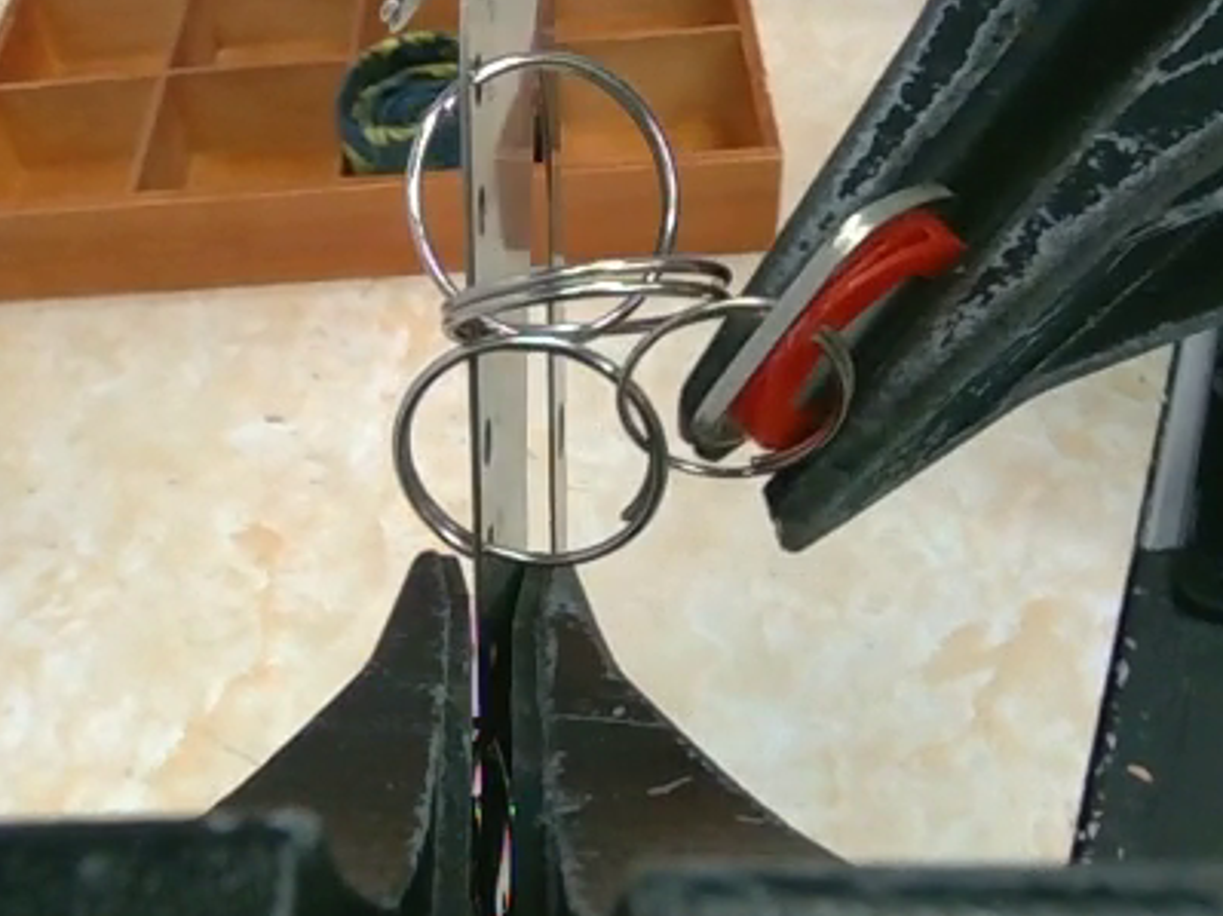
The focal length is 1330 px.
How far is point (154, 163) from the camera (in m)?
0.556
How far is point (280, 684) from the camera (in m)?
0.432
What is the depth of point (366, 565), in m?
0.460
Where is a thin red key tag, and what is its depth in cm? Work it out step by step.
Pixel: (908, 246)
Opposite edges: (751, 440), (937, 215)
Apparent size = √((937 − 751)² + (440 − 215)²) = 292 px
Real size ≈ 2.2 cm
Depth = focal length × real size ÷ apparent size = 1330 × 2.2 ÷ 292 = 10.0 cm
